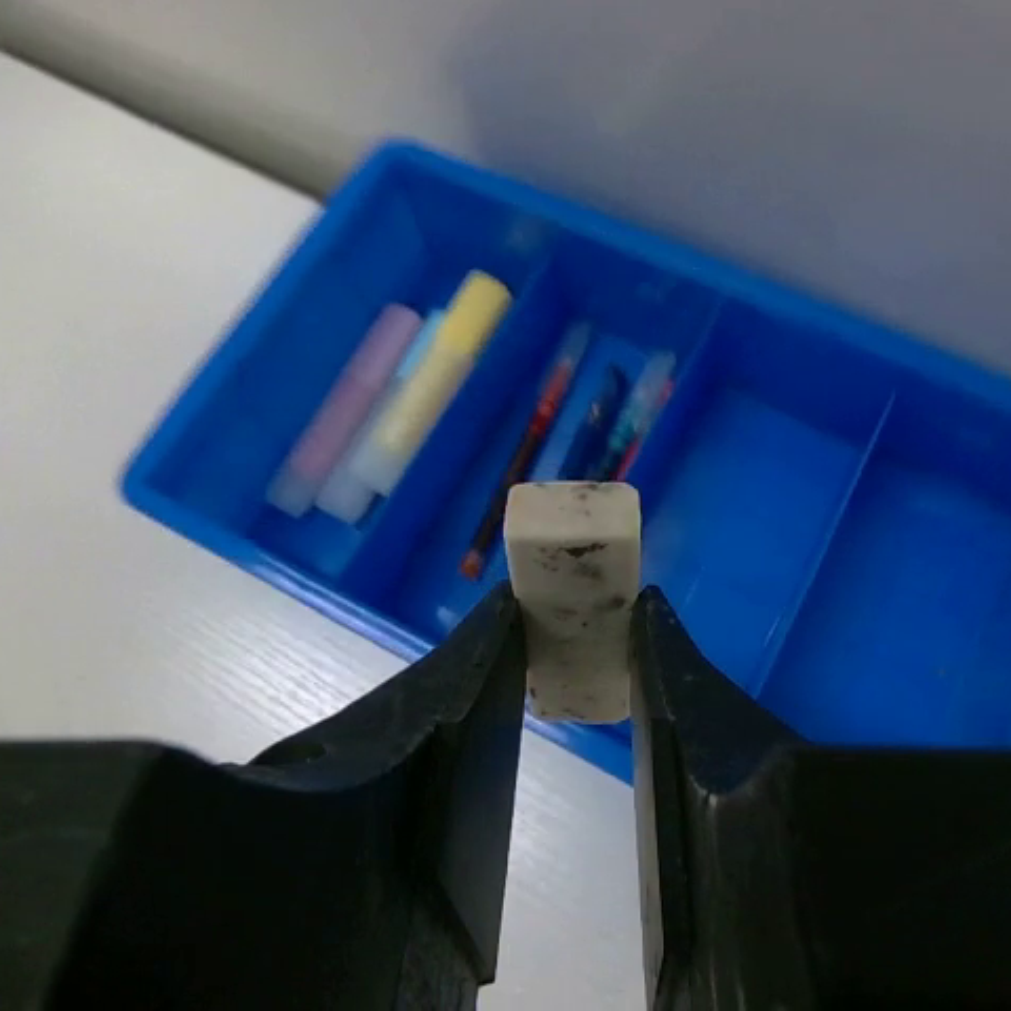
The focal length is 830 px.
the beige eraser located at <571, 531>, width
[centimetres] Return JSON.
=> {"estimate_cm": 1.8}
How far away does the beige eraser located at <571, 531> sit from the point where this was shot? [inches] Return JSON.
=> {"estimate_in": 4.8}
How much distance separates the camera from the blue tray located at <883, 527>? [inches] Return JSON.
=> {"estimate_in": 14.8}
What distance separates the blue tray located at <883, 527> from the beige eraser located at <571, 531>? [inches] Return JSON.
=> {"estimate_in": 11.2}
